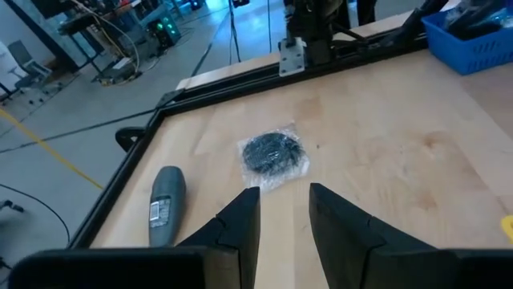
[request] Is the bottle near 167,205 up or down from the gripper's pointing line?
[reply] down
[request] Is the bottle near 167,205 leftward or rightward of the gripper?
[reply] left
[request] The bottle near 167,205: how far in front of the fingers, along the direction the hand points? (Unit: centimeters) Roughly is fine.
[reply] 19
